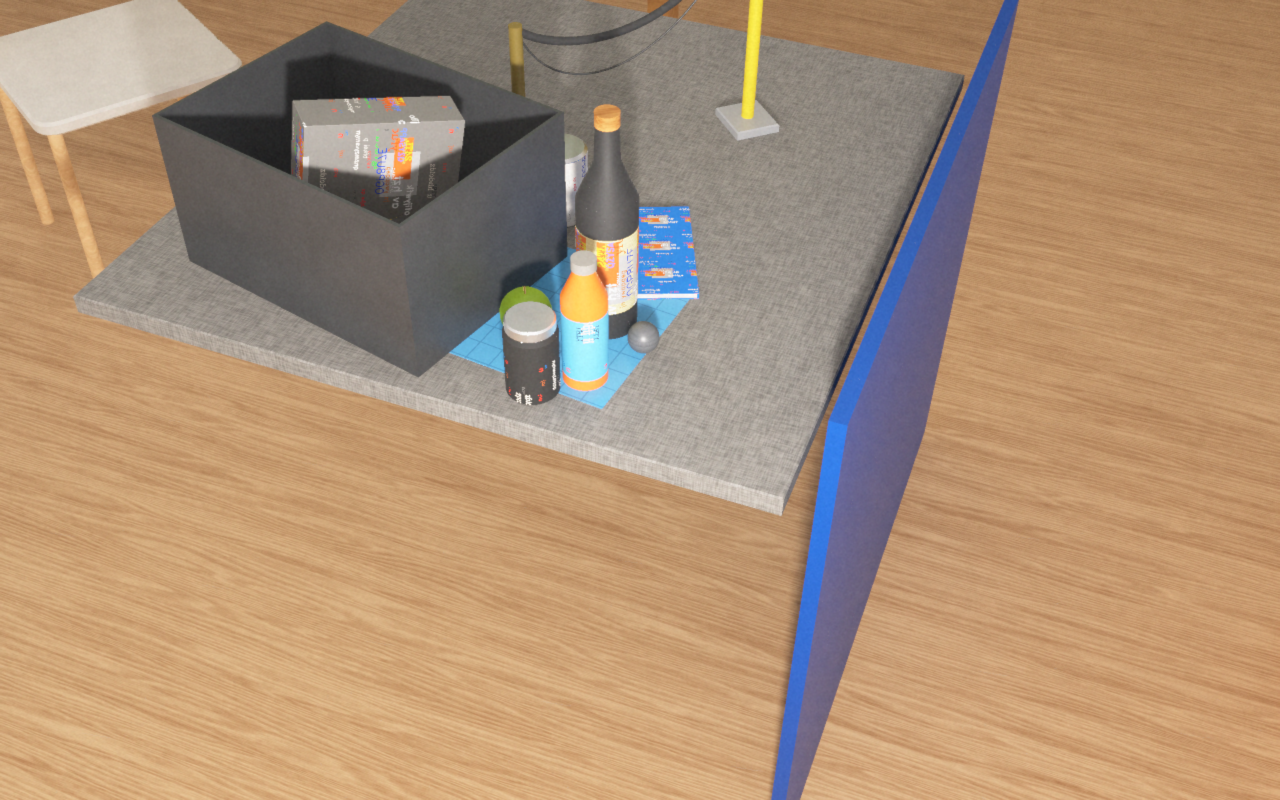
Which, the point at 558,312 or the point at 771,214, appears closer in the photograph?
the point at 558,312

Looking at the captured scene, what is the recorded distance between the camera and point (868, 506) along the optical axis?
1.895 metres

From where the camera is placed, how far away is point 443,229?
5.118 feet

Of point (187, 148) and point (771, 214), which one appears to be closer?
point (187, 148)

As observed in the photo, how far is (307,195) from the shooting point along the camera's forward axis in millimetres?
1557

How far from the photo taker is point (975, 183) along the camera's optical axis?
2247 millimetres

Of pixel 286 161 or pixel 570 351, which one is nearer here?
pixel 570 351

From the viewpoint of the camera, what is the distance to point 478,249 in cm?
163.6

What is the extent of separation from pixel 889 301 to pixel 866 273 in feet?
0.912

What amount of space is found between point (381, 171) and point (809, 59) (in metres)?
0.865

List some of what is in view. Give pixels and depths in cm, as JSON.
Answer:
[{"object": "jar", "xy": [531, 353], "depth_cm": 154.4}, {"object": "bottle", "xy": [584, 325], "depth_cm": 155.7}]

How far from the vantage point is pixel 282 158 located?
186.4cm

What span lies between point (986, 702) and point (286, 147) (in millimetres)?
1411

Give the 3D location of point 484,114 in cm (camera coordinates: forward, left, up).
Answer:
(175.2, 20.0, 36.8)

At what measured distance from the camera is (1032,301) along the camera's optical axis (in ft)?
9.995

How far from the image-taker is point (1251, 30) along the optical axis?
401.2 centimetres

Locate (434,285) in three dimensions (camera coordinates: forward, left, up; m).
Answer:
(1.589, 0.240, 0.134)

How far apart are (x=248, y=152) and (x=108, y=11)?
58.11 inches
